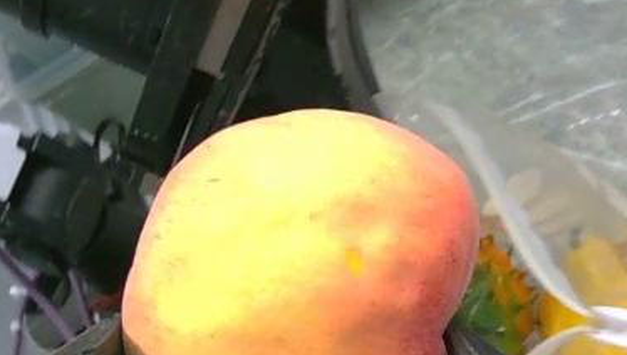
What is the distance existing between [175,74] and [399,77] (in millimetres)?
404

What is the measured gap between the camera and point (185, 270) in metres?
0.126

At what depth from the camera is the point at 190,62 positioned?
7.74 inches

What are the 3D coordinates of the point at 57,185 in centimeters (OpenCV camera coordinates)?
(-16.8, 0.6, 48.0)

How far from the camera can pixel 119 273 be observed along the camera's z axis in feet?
1.818

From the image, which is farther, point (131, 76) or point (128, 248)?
point (131, 76)

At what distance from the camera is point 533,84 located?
0.537 m

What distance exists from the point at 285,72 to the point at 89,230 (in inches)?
12.91

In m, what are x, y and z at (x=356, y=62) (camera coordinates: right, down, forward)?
(0.013, -0.034, 0.225)

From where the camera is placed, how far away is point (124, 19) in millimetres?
204

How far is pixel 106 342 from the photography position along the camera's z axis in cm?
12.7

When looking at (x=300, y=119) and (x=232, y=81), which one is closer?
(x=300, y=119)

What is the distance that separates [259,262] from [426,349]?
0.109ft

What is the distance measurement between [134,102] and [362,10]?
8.27 inches

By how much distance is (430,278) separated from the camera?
0.124 m

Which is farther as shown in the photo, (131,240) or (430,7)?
(430,7)

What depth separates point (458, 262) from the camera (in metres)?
0.130

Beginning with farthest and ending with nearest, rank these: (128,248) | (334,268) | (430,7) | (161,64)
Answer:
(430,7)
(128,248)
(161,64)
(334,268)

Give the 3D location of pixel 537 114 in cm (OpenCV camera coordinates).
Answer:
(16.0, -4.4, 52.4)

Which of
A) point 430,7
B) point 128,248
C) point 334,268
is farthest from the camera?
point 430,7

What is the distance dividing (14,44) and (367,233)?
19.58 inches

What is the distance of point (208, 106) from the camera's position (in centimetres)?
21.2

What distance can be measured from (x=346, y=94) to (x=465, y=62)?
1.205 feet
